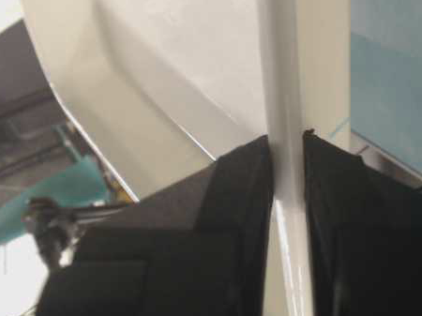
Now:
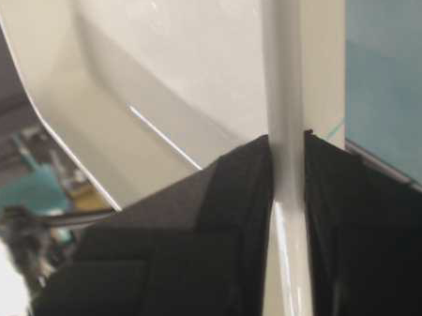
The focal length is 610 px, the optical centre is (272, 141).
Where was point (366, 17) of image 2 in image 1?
[377, 12]
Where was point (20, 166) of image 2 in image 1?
[64, 158]
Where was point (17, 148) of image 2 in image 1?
[61, 140]
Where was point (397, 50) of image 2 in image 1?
[409, 46]
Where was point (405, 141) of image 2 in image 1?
[421, 141]
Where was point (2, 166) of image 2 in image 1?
[47, 158]
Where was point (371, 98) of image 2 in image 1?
[386, 97]
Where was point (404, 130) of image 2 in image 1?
[420, 130]
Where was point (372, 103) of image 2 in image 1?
[387, 102]
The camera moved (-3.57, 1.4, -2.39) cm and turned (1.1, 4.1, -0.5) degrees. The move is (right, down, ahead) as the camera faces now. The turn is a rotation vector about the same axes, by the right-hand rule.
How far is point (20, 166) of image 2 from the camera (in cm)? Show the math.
In image 1: (64, 158)
Lens distortion: small
Corrected for the turn = (64, 158) rotated by (-1.1, -4.1, 0.5) degrees = (14, 168)
Disparity in x = 14 - 20 = -6 px, too small to triangulate
Estimated depth ≈ 491.4 cm
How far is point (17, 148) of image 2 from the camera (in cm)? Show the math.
In image 1: (61, 140)
Lens distortion: small
Corrected for the turn = (61, 140) rotated by (-1.1, -4.1, 0.5) degrees = (11, 150)
Disparity in x = 11 - 17 = -6 px, too small to triangulate
Estimated depth ≈ 494.0 cm
